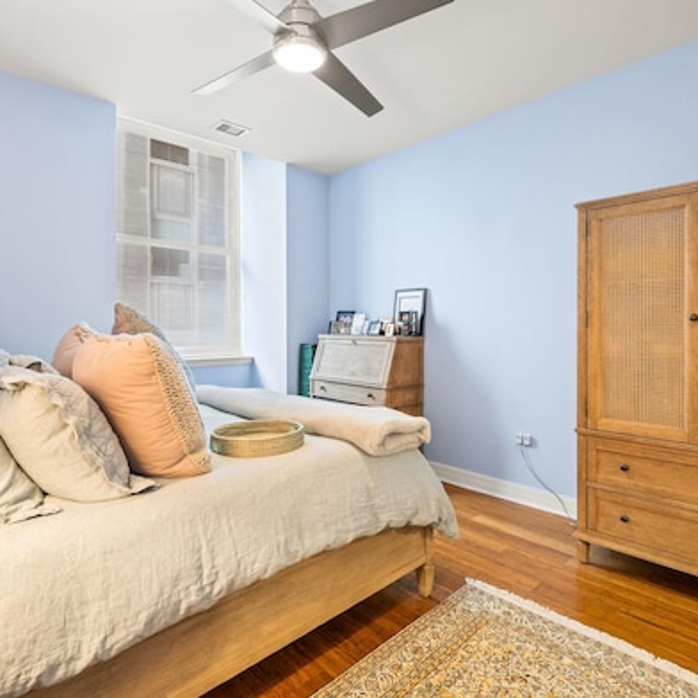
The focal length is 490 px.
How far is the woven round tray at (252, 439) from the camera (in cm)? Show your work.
Edges: (209, 441), (305, 436)
True span ≈ 32.0 cm
Span in the image = √((305 - 209)² + (441 - 436)²) = 96 px
Distance from the camera = focal length · true span / span in the image = 490 · 32.0 / 96 = 163.3 cm
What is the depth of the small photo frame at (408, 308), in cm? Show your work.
Edges: (410, 288), (410, 335)
True span ≈ 35.0 cm
Span in the image = 335 - 288 = 47 px
Distance from the camera = focal length · true span / span in the image = 490 · 35.0 / 47 = 364.9 cm
